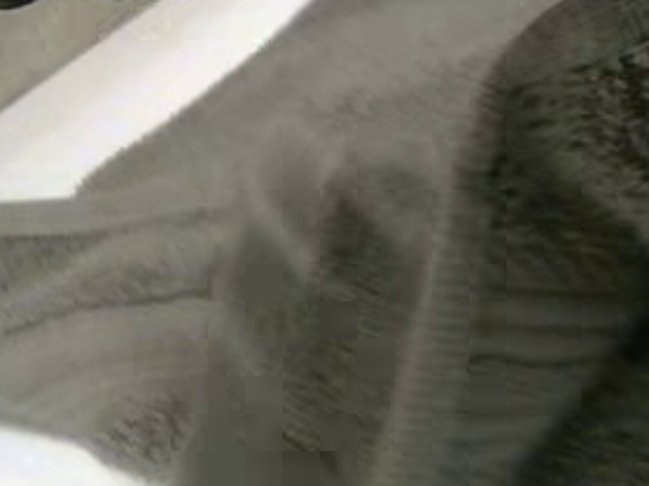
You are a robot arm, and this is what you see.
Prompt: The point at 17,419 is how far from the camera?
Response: 0.296 m

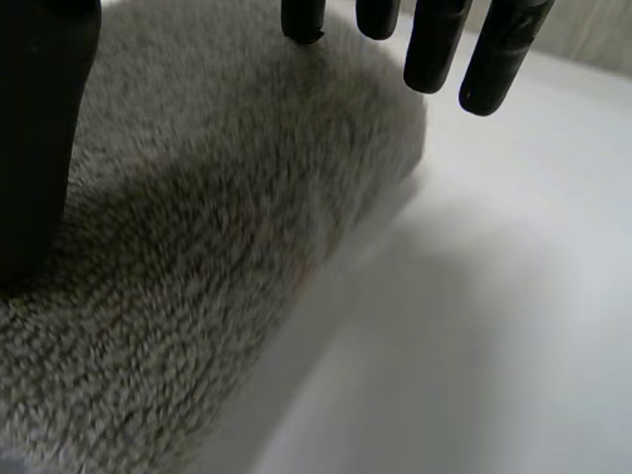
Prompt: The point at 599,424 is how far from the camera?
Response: 0.183 m

